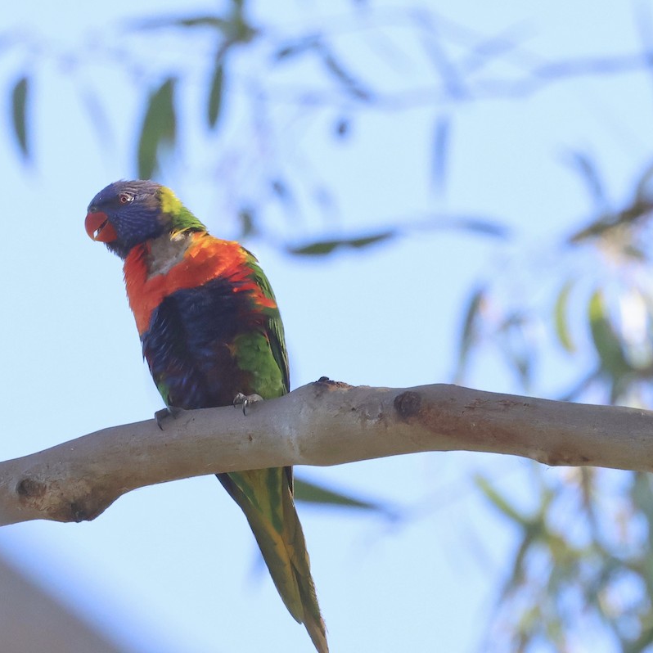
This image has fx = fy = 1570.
What's the depth of the green leaf seen at (341,244) in this frame in m? Round it. Use a full sentence. -> The green leaf seen at (341,244) has a depth from the camera of 1.11m.
Depth estimate for the spot at (177,358), please. Measure in m. Round it. Use a full sentence. -> Seen from the camera, the spot at (177,358) lies at a depth of 1.02m.
What's the camera depth reading for the spot at (228,293) in m? Round it. Use a full sentence. -> The photo places the spot at (228,293) at a depth of 1.02m.
At what distance from the camera does the spot at (614,358) appear in m? Round it. Use a full sentence. -> The distance from the camera to the spot at (614,358) is 1.27m.
How far do you reckon the green leaf seen at (341,244) is from the spot at (116,203) in m? Round it. Use a full sentence. -> The Euclidean distance from the green leaf seen at (341,244) to the spot at (116,203) measures 0.17m.
